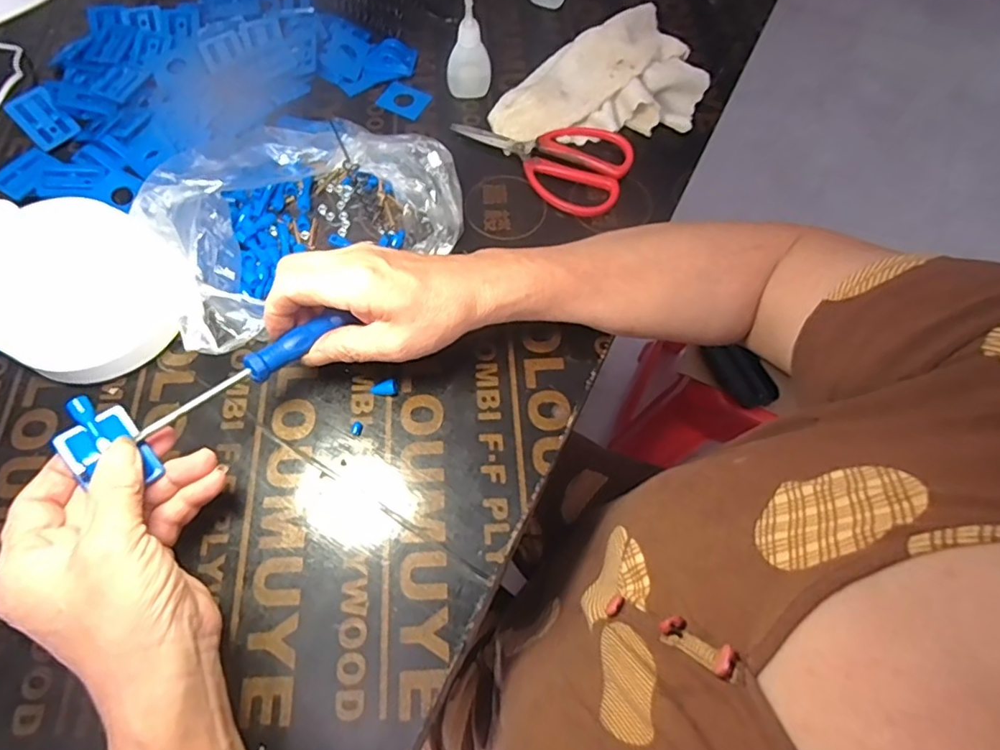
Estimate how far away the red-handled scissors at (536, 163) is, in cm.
46.9
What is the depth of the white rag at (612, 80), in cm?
47.6
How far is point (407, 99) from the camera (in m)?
0.501
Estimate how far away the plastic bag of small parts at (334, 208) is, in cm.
41.0
